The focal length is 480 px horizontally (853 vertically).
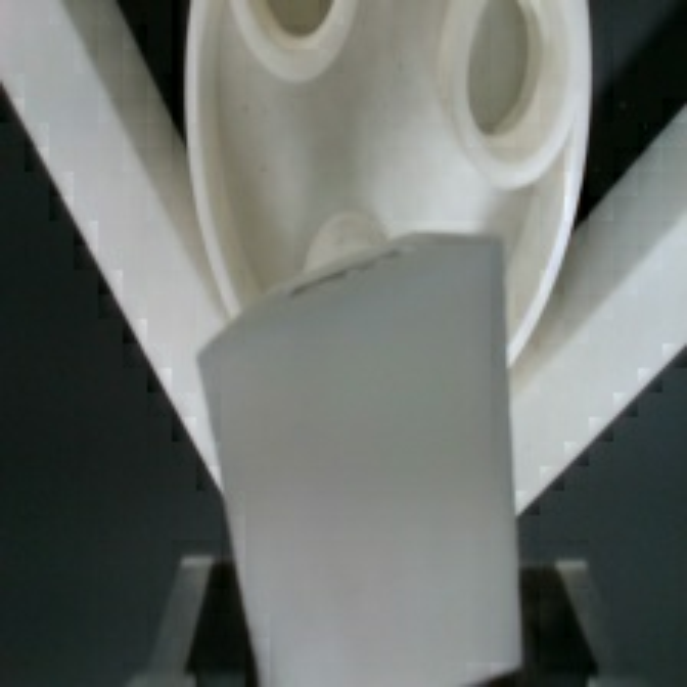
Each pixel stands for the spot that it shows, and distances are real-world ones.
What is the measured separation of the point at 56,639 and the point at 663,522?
0.783ft

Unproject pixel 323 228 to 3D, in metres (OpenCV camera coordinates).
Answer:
(-0.008, -0.019, 0.151)

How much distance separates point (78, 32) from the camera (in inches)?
4.76

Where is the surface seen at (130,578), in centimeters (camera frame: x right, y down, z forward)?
(-8.4, 5.2, 18.8)

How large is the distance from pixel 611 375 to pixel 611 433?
46 mm

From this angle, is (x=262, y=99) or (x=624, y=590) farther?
(x=624, y=590)

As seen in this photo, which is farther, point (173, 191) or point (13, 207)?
point (13, 207)

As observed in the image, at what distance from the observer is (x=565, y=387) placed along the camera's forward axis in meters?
0.14

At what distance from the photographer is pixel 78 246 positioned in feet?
0.53

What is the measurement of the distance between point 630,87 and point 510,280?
0.168 feet

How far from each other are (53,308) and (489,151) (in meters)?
0.14

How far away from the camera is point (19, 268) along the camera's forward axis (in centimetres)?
16.2

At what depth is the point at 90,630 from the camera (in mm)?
193

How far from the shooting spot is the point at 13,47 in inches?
4.70

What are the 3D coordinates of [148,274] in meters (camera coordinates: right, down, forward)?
(-0.054, -0.010, 0.132)

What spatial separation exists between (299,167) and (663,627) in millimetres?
178

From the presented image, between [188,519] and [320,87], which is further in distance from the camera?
[188,519]

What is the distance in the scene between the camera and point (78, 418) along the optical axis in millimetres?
174

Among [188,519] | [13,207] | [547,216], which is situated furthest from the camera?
[188,519]

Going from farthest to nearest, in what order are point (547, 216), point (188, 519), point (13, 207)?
point (188, 519), point (13, 207), point (547, 216)

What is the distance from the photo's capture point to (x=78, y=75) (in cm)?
12.2

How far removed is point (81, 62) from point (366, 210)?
79 mm

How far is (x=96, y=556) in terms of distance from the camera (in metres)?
0.19
